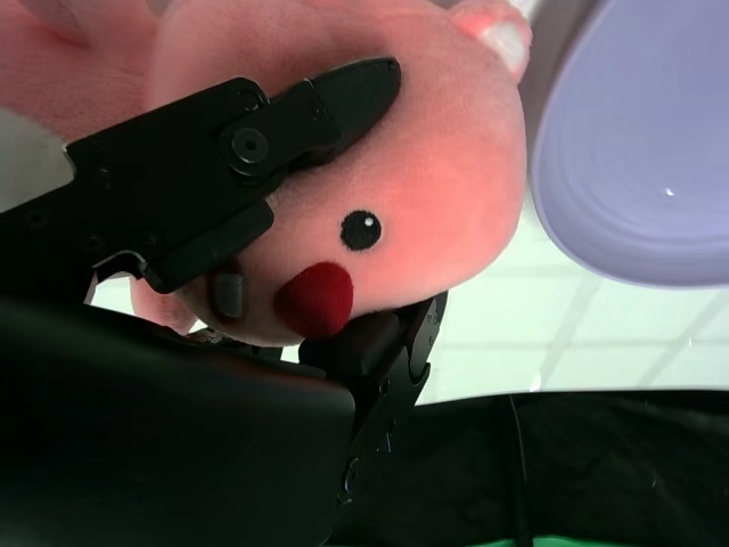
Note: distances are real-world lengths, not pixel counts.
**Question:** How distant is pixel column 381, row 282 from pixel column 691, row 279?
**Answer:** Looks like 0.207 m.

**Question:** How distant is pixel column 603, row 125 from pixel column 297, row 429?
**Answer:** Looks like 0.171 m.

**Question:** How distant is pixel column 134, row 60 from pixel column 363, row 92?
**Answer:** Looks like 0.052 m.

**Question:** Give me the range from the camera to pixel column 381, row 282.
**Answer:** The depth is 0.103 m.

**Question:** which one closer to camera, pixel column 691, row 279 or pixel column 297, row 429?
**Answer:** Pixel column 297, row 429 is closer.

